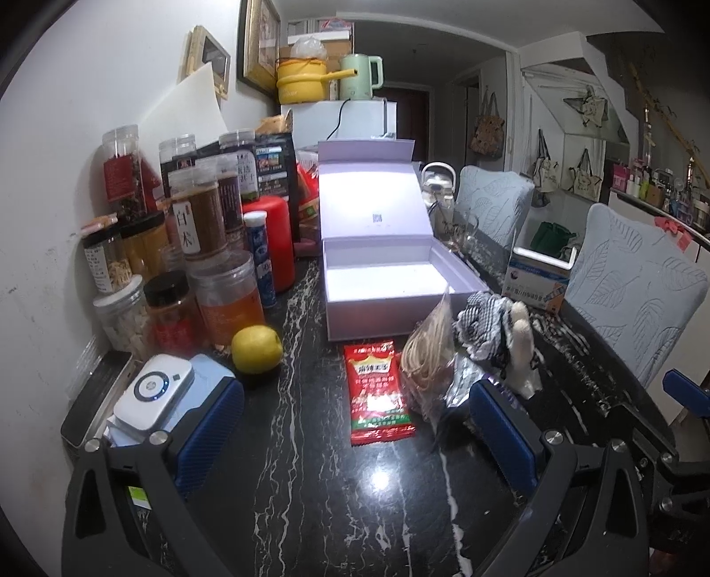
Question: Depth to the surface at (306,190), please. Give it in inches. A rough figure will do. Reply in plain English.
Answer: Measured from the camera, the surface at (306,190) is 20 in away.

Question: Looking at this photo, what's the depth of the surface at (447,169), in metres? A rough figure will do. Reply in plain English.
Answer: In camera coordinates, the surface at (447,169) has a depth of 0.65 m.

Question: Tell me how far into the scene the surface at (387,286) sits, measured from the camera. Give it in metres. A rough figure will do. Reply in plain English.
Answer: The distance from the camera to the surface at (387,286) is 0.46 m.

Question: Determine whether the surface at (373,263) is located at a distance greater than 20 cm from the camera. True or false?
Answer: True

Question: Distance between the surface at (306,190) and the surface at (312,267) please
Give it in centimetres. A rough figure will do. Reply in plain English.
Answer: A string stretched from the surface at (306,190) to the surface at (312,267) would measure 16 cm.

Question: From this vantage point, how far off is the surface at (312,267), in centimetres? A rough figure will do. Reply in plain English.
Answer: The camera is separated from the surface at (312,267) by 54 cm.

